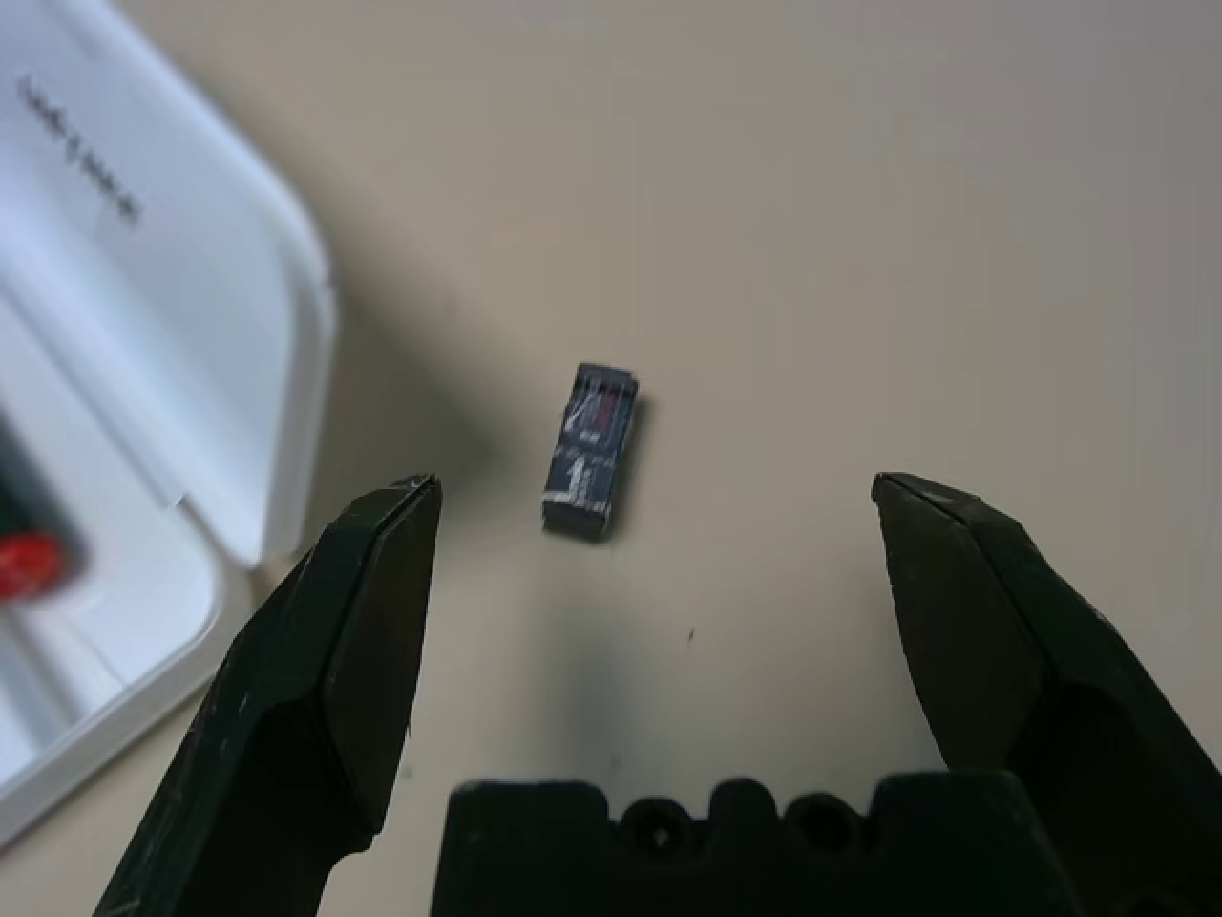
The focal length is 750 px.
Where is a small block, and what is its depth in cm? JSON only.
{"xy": [590, 451], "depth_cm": 17.9}
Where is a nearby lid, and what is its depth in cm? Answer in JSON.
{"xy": [165, 232], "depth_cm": 14.8}
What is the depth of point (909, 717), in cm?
16.9
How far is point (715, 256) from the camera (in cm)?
22.2
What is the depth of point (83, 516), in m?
0.179
